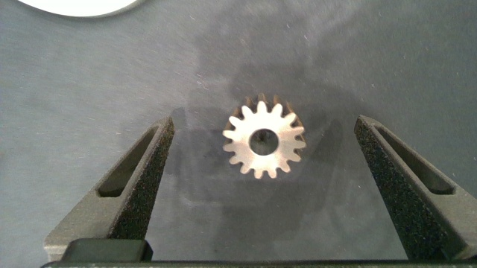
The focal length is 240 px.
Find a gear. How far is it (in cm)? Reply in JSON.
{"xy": [267, 123], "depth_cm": 11.3}
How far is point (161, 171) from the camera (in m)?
0.116
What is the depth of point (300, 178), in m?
0.155
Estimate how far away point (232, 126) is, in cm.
12.0
